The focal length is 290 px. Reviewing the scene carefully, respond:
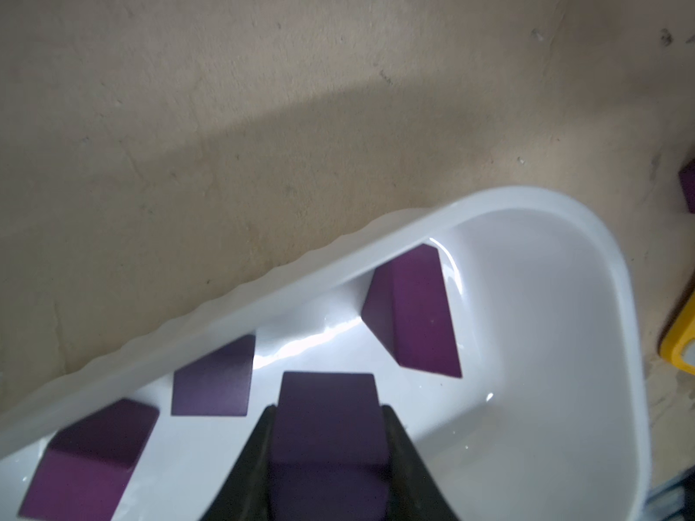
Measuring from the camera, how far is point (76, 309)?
11.2 centimetres

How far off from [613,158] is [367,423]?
186mm

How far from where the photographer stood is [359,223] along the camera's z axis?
0.445 feet

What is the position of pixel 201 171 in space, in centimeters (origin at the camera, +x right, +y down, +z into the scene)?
(-5.9, -3.4, 11.4)

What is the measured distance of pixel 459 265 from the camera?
151mm

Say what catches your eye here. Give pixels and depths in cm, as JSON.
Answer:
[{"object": "end brick", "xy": [91, 456], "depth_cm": 9.8}, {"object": "corner brick", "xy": [415, 315], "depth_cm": 11.9}]

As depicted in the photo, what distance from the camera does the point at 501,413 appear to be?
0.172 meters

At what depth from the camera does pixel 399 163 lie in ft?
0.441

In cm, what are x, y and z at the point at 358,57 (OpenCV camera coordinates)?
(0.4, -7.9, 12.0)

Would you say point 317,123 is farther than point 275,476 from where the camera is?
Yes

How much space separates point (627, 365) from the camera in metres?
0.104

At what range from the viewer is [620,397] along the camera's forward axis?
4.39 inches

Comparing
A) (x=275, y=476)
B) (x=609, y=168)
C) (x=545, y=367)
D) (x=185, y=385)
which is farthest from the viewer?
(x=609, y=168)

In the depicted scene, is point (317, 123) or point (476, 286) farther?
point (476, 286)

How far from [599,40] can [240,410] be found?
23.2 centimetres

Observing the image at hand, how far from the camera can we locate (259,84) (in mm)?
112

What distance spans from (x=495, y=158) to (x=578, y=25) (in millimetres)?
69

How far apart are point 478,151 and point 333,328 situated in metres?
0.106
